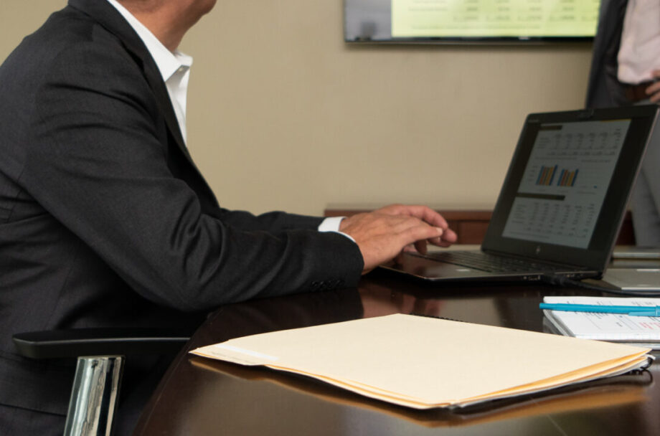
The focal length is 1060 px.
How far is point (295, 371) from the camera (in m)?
0.885
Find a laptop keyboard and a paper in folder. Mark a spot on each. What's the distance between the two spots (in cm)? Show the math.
Laptop keyboard: at (488, 261), depth ≈ 142.4 cm
Paper in folder: at (431, 357), depth ≈ 89.7 cm
Difference across the image ≈ 14.0 cm
Depth difference = 142.4 - 89.7 = 52.7 cm
Total distance = sqrt(difference across the image^2 + depth difference^2) = sqrt(14.0^2 + 52.7^2) = 54.5 cm
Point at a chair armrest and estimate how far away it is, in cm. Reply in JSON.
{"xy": [98, 341], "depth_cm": 105.2}
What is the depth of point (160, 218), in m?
1.145
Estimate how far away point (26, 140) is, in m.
1.188
